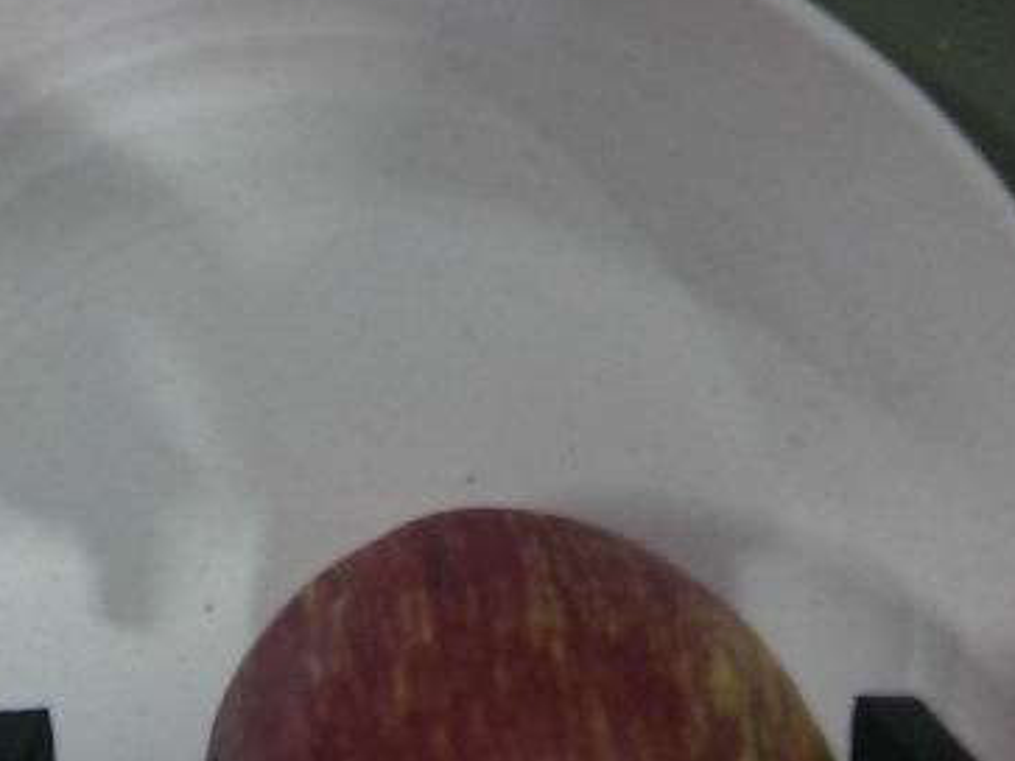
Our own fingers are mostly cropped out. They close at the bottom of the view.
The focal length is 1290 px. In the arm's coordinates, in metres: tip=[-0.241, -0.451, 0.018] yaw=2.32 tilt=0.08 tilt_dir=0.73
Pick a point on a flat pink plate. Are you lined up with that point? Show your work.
Flat pink plate: pixel (278, 211)
Spot straight below the gripper: (431, 669)
Offset right in the image ≈ -0.019 m
Offset up in the image ≈ 0.063 m
Image right, in the arm's axes = (cos(yaw), sin(yaw)) = (cos(2.32), sin(2.32)) = (-0.681, 0.732)
Image up, in the arm's axes = (-sin(yaw), cos(yaw)) = (-0.732, -0.681)
Move = offset right × image right + offset up × image up = -0.019 × (-0.681, 0.732) + 0.063 × (-0.732, -0.681) = (-0.033, -0.057) m
New position = tip + move = (-0.241, -0.451) + (-0.033, -0.057) = (-0.274, -0.508) m
Length of the move = √((-0.033)² + (-0.057)²) = 0.066 m
Lined up (within 0.02 m)? 0.066 ≥ 0.02, so no
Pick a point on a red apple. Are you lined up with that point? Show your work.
Red apple: pixel (529, 745)
Spot straight below the gripper: (431, 669)
Offset right in the image ≈ 0.006 m
Offset up in the image ≈ 0.019 m, after correcting for the viewing angle (in raw pixels, the point is below the landing spot)
Image right, in the arm's axes = (cos(yaw), sin(yaw)) = (cos(2.32), sin(2.32)) = (-0.681, 0.732)
Image up, in the arm's axes = (-sin(yaw), cos(yaw)) = (-0.732, -0.681)
Move = offset right × image right + offset up × image up = 0.006 × (-0.681, 0.732) + 0.019 × (-0.732, -0.681) = (-0.018, -0.009) m
New position = tip + move = (-0.241, -0.451) + (-0.018, -0.009) = (-0.259, -0.460) m
Length of the move = √((-0.018)² + (-0.009)²) = 0.02012 m
Lined up (within 0.02 m)? 0.02012 ≥ 0.02, so no
